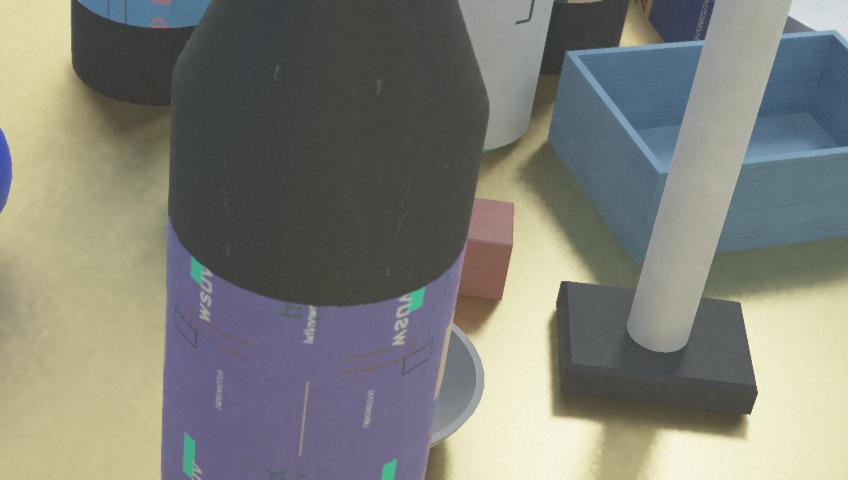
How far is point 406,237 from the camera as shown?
35.2 cm

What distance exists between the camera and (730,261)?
2.110ft

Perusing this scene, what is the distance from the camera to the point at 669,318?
21.97 inches

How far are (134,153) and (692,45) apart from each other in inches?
9.93

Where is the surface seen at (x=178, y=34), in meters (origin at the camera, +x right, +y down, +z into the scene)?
(-0.106, -0.089, 0.661)

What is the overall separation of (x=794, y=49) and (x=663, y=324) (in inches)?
8.31

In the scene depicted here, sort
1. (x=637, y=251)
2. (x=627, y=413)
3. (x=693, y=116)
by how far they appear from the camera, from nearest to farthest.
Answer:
(x=693, y=116), (x=627, y=413), (x=637, y=251)

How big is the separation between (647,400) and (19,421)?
0.22 metres

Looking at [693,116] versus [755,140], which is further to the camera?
[755,140]

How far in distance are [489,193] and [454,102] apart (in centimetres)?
31.5

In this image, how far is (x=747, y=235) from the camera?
646mm

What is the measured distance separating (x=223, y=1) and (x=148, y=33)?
326mm

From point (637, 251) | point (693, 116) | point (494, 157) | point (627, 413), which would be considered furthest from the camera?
point (494, 157)

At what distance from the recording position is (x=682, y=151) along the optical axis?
521 mm

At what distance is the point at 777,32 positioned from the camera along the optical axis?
488 mm

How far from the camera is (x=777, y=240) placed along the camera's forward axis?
2.146 ft

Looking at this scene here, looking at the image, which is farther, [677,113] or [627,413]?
[677,113]

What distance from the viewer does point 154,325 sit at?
1.861ft

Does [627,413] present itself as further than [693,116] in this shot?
Yes

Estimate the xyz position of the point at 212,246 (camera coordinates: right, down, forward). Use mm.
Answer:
(-49, 2, 357)

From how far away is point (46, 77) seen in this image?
68.8cm

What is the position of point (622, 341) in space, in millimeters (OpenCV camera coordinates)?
(74, 38, 570)

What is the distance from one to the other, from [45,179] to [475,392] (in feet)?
0.71
